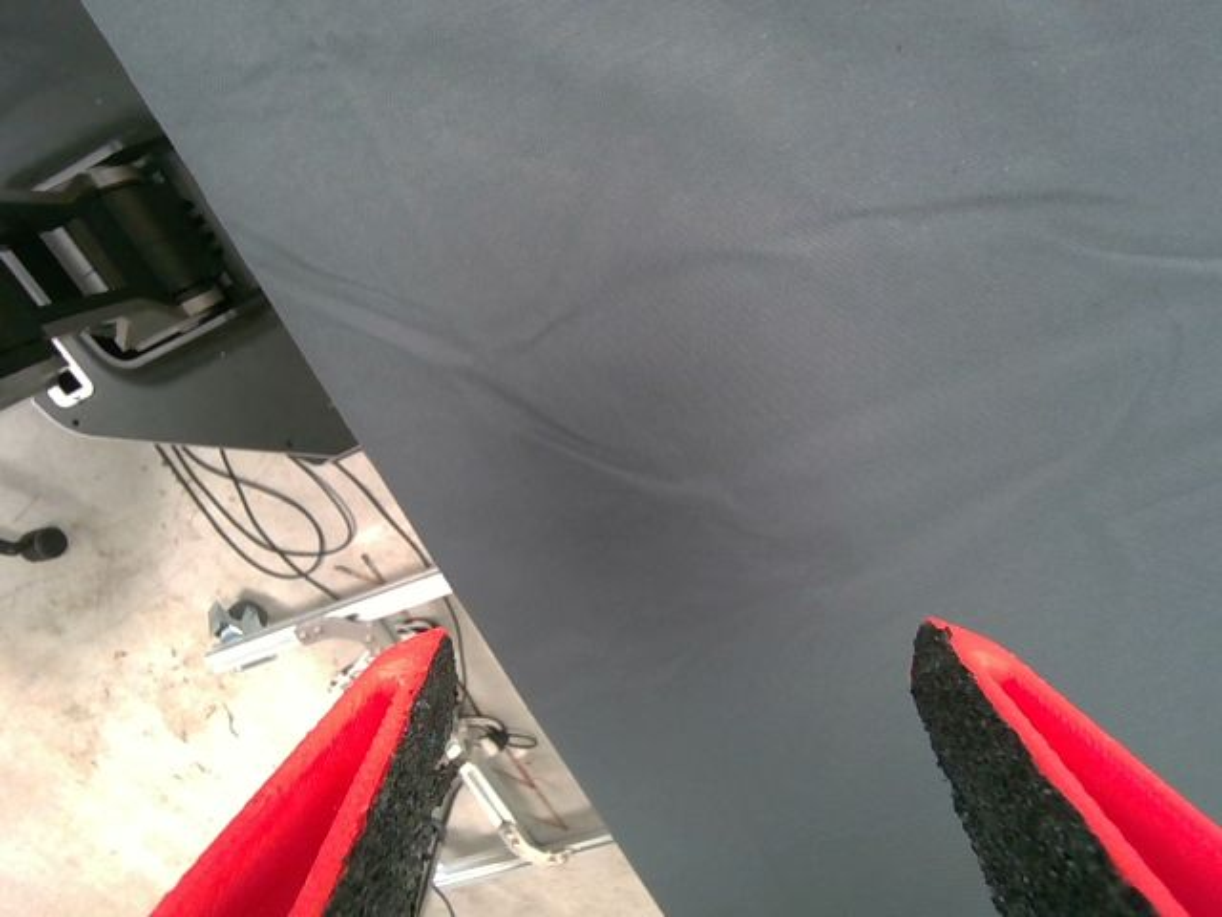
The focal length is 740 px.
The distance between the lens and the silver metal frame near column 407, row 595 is 143 cm.
